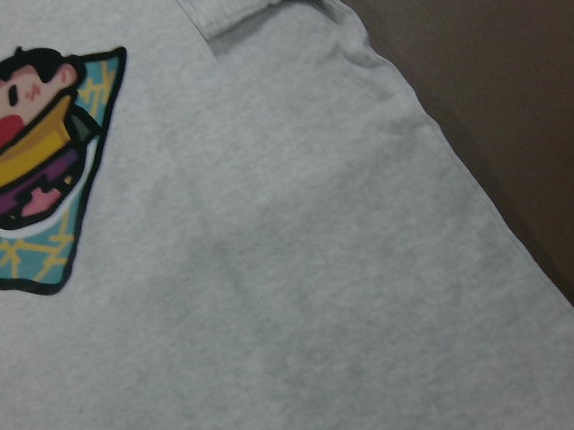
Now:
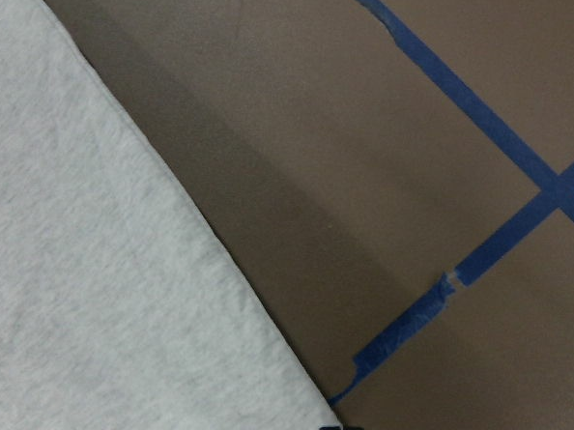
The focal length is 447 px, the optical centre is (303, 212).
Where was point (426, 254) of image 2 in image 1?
out of view
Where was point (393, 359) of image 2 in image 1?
out of view
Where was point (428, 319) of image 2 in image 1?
out of view
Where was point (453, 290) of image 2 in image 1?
out of view
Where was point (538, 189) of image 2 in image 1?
out of view
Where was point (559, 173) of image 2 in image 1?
out of view
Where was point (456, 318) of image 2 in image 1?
out of view
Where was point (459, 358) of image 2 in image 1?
out of view
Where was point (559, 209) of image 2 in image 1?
out of view
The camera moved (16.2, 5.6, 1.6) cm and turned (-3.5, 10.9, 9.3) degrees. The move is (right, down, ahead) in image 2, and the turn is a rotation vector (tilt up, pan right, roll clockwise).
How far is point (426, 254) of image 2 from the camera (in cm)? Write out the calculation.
Match in image 1: out of view, so can't triangulate
Depth by eye ≈ 19.9 cm
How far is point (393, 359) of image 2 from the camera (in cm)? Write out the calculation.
Match in image 1: out of view, so can't triangulate
Depth by eye ≈ 19.5 cm
